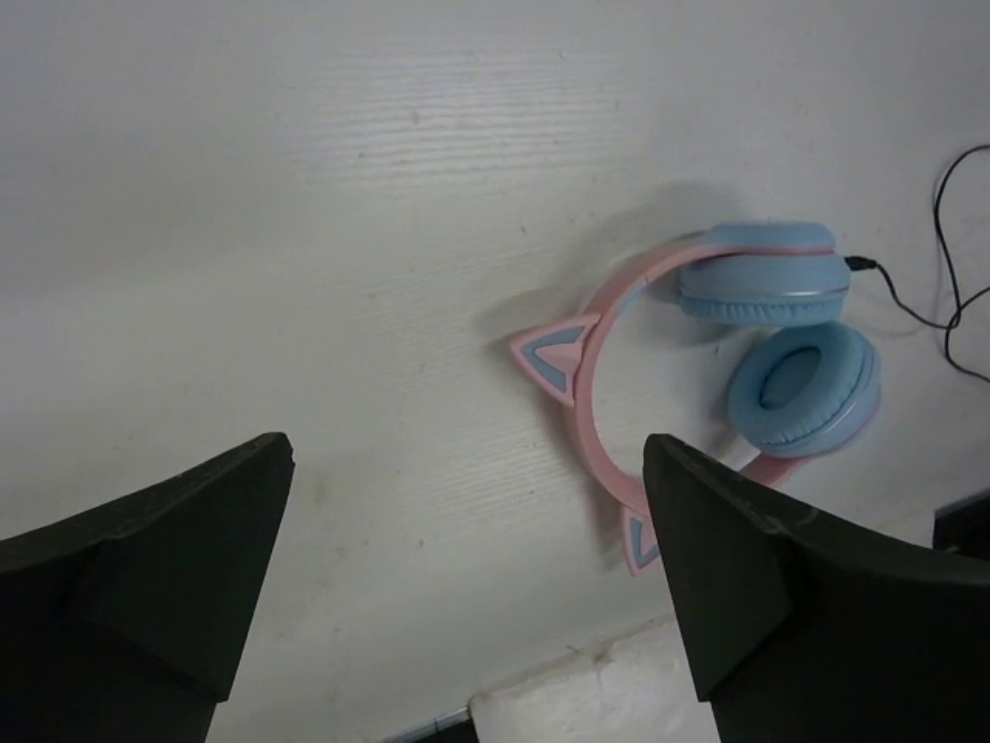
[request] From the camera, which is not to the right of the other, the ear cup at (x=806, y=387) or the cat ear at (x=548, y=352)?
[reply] the cat ear
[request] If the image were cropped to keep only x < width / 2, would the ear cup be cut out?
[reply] yes
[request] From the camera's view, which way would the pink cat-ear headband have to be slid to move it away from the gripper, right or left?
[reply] right
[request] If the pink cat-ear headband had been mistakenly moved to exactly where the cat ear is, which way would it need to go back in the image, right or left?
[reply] right
